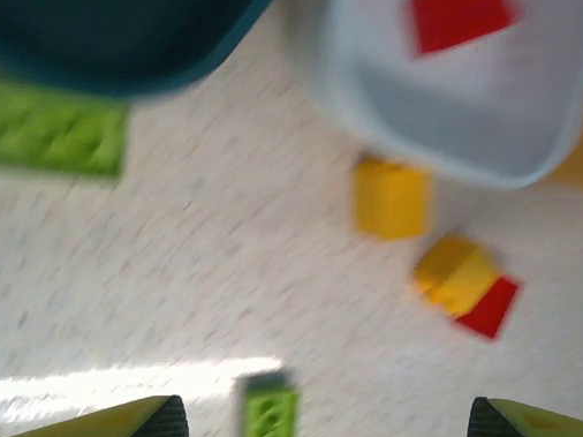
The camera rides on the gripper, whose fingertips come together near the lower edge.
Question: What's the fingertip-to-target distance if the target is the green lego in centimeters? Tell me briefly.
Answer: 18.4 centimeters from the fingertips.

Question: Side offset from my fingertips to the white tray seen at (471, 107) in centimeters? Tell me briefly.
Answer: Probably 9.1 centimeters right.

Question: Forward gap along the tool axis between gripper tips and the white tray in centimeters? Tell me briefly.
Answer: 23.3 centimeters.

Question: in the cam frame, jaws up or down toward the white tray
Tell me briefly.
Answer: It's up.

